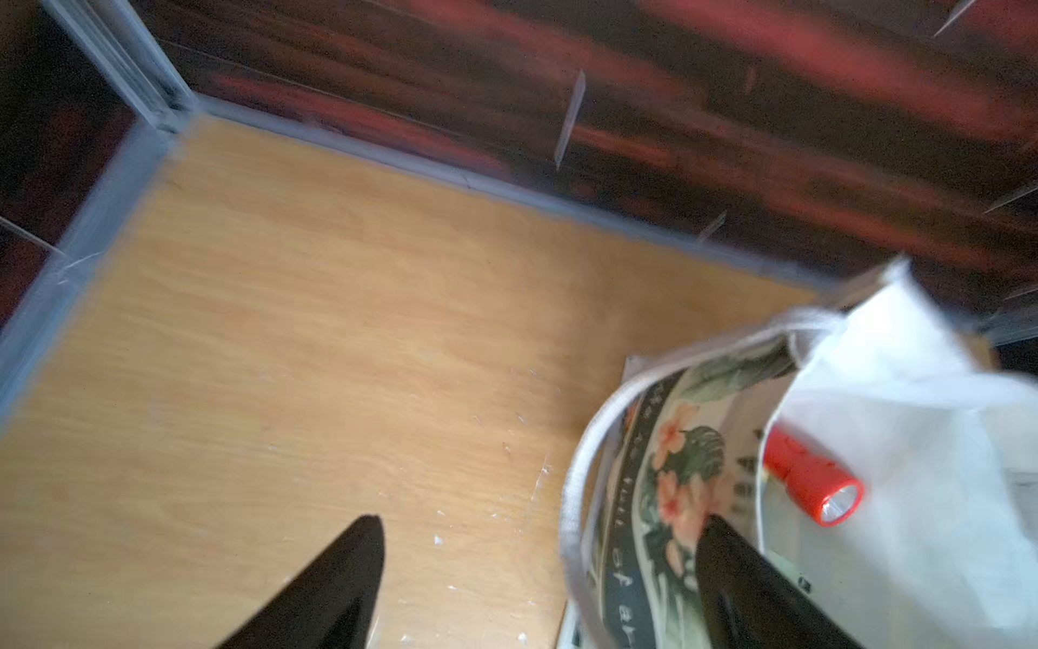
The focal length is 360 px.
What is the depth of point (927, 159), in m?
0.344
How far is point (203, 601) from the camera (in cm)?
28.3
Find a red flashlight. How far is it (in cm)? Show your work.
Location: (808, 483)
Edge pixels: (791, 498), (826, 456)
Size in the image = √((826 − 791)² + (498 − 456)²) = 55 px
Physical size ≈ 4.3 cm
Distance from the camera = focal length × physical size ÷ size in the image = 360 × 4.3 ÷ 55 = 28.1 cm
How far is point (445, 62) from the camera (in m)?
0.332
